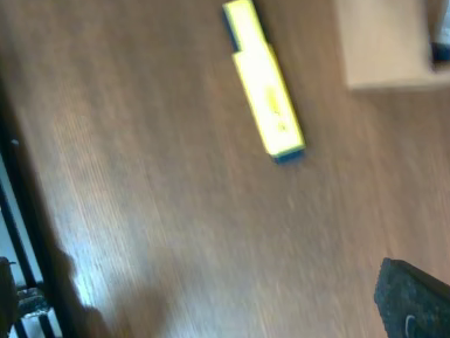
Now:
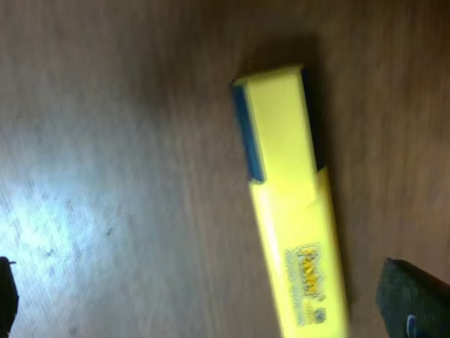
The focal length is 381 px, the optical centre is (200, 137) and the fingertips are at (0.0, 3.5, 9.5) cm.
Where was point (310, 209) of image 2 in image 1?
[266, 63]
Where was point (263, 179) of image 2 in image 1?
[240, 50]
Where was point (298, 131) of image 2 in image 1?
[254, 24]
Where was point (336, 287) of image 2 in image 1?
[288, 108]
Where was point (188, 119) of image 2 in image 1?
[202, 33]
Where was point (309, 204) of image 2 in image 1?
[264, 59]
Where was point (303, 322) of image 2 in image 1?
[274, 131]
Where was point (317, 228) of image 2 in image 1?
[272, 74]
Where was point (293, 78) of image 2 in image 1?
[248, 0]
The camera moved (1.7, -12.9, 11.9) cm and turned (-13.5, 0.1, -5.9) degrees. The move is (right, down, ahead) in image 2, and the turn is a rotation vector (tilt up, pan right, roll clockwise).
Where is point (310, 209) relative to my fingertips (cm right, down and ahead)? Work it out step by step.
In image 1: (266, 63)
Lens distortion: small
Without the rotation = (266, 63) rotated by (13.5, -0.1, 5.9) degrees = (283, -28)
Disparity in y = -28 - 209 = -237 px
Pixels from centre = -28 - 137 = -165 px
Depth = (focal length * move down - pixels from centre * move ahead) / disparity = (381 * (-12.9) - (-165) * 11.9) / (-237) = (-4914.9 - (-1963.5)) / (-237) = -2951.4 / (-237) = 12.5 cm
Right of the camera = (x - centre x) * depth / focal length = (310 - 200) * 12.5 / 381 = 3.6 cm
Down from the camera = (y - centre y) * depth / focal length = (209 - 137) * 12.5 / 381 = 2.4 cm
From the fingertips = (right, down, depth) - fingertips = (3.6, 2.4, 12.5) - (0.0, 3.5, 9.5) = (3.6, -1.1, 3.0) cm
Is that point where the fingertips would close? no
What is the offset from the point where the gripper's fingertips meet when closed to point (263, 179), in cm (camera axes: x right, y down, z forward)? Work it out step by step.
In image 1: (240, 50)
Lens distortion: small
Without the rotation = (240, 50) rotated by (13.5, -0.1, 5.9) degrees = (257, -46)
Disparity in y = -46 - 179 = -225 px
Pixels from centre = -46 - 137 = -183 px
Depth = (focal length * move down - pixels from centre * move ahead) / disparity = (381 * (-12.9) - (-183) * 11.9) / (-225) = (-4914.9 - (-2177.7)) / (-225) = -2737.2 / (-225) = 12.2 cm
Right of the camera = (x - centre x) * depth / focal length = (263 - 200) * 12.2 / 381 = 2.0 cm
Down from the camera = (y - centre y) * depth / focal length = (179 - 137) * 12.2 / 381 = 1.3 cm
From the fingertips = (right, down, depth) - fingertips = (2.0, 1.3, 12.2) - (0.0, 3.5, 9.5) = (2.0, -2.2, 2.7) cm
Is that point where the fingertips would close? no
